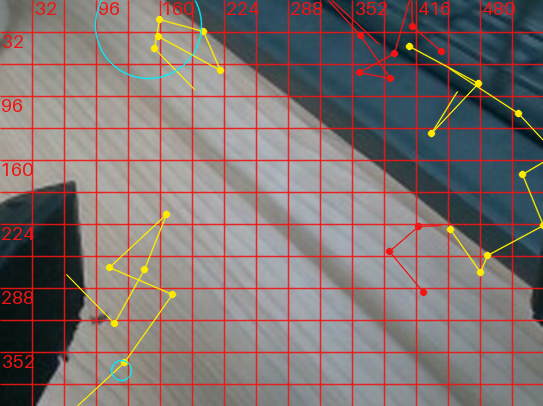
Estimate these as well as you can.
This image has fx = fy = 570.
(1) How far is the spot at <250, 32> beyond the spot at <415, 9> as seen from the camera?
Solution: 31 mm
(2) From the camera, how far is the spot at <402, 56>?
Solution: 194 mm
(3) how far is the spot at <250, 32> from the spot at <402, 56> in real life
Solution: 57 mm
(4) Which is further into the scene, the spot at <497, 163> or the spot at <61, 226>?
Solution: the spot at <497, 163>
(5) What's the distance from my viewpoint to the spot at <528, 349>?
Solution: 157 mm
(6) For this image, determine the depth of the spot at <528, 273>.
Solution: 165 mm
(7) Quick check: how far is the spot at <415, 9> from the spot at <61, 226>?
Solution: 140 mm
